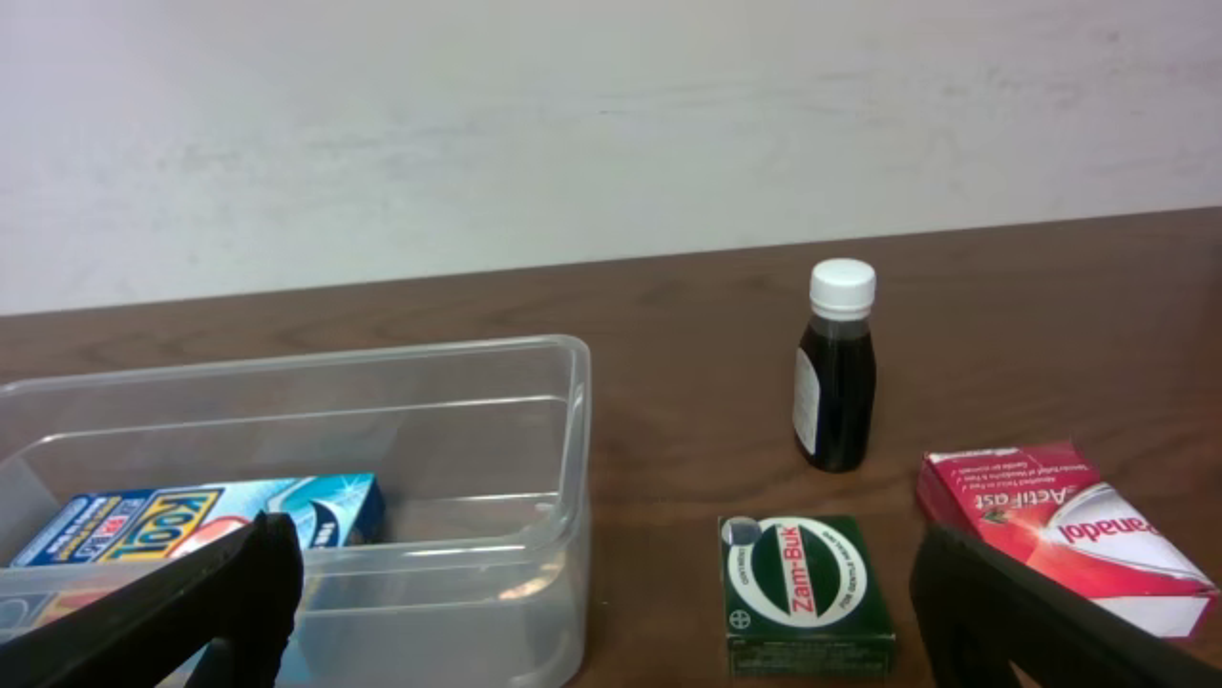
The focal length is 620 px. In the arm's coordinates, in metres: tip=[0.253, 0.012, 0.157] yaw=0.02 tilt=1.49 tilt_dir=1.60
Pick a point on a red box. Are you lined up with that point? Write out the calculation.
Red box: pixel (1024, 495)
Where the gripper would land, going straight down: below the picture
Error right in the picture ≈ 0.162 m
Error up in the picture ≈ 0.136 m
Picture right, in the arm's axes = (cos(yaw), sin(yaw)) = (cos(0.02), sin(0.02)) = (1.000, 0.020)
Picture up, in the arm's axes = (-sin(yaw), cos(yaw)) = (-0.020, 1.000)
Move = error right × picture right + error up × picture up = 0.162 × (1.000, 0.020) + 0.136 × (-0.020, 1.000) = (0.159, 0.139) m
Goal = tip + move = (0.253, 0.012) + (0.159, 0.139) = (0.412, 0.151) m
Distance to move = √(0.159² + 0.139²) = 0.211 m
Lined up (within 0.02 m)? 0.211 ≥ 0.02, so no
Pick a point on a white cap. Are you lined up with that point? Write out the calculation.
White cap: pixel (842, 276)
Where the gripper would land, going straight down: below the picture
Error right in the picture ≈ 0.102 m
Error up in the picture ≈ 0.202 m
Picture right, in the arm's axes = (cos(yaw), sin(yaw)) = (cos(0.02), sin(0.02)) = (1.000, 0.020)
Picture up, in the arm's axes = (-sin(yaw), cos(yaw)) = (-0.020, 1.000)
Move = error right × picture right + error up × picture up = 0.102 × (1.000, 0.020) + 0.202 × (-0.020, 1.000) = (0.098, 0.204) m
Goal = tip + move = (0.253, 0.012) + (0.098, 0.204) = (0.351, 0.216) m
Distance to move = √(0.098² + 0.204²) = 0.226 m
Lined up (within 0.02 m)? 0.226 ≥ 0.02, so no
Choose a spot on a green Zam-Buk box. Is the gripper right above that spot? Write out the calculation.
Green Zam-Buk box: pixel (808, 622)
Where the gripper would land, going straight down: below the picture
Error right in the picture ≈ 0.056 m
Error up in the picture ≈ 0.090 m
Picture right, in the arm's axes = (cos(yaw), sin(yaw)) = (cos(0.02), sin(0.02)) = (1.000, 0.020)
Picture up, in the arm's axes = (-sin(yaw), cos(yaw)) = (-0.020, 1.000)
Move = error right × picture right + error up × picture up = 0.056 × (1.000, 0.020) + 0.090 × (-0.020, 1.000) = (0.054, 0.091) m
Goal = tip + move = (0.253, 0.012) + (0.054, 0.091) = (0.307, 0.103) m
Distance to move = √(0.054² + 0.091²) = 0.106 m
Lined up (within 0.02 m)? 0.106 ≥ 0.02, so no
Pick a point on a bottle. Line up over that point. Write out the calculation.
Bottle: pixel (833, 379)
Where the gripper would land, going straight down: below the picture
Error right in the picture ≈ 0.097 m
Error up in the picture ≈ 0.196 m
Picture right, in the arm's axes = (cos(yaw), sin(yaw)) = (cos(0.02), sin(0.02)) = (1.000, 0.020)
Picture up, in the arm's axes = (-sin(yaw), cos(yaw)) = (-0.020, 1.000)
Move = error right × picture right + error up × picture up = 0.097 × (1.000, 0.020) + 0.196 × (-0.020, 1.000) = (0.093, 0.198) m
Goal = tip + move = (0.253, 0.012) + (0.093, 0.198) = (0.346, 0.210) m
Distance to move = √(0.093² + 0.198²) = 0.219 m
Lined up to begin with (within 0.02 m)? 0.219 ≥ 0.02, so no
